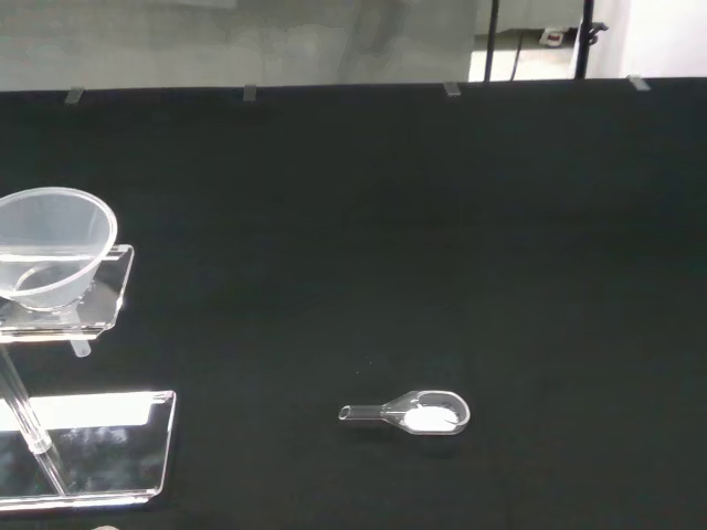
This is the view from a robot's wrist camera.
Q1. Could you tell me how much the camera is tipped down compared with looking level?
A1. ~42 degrees

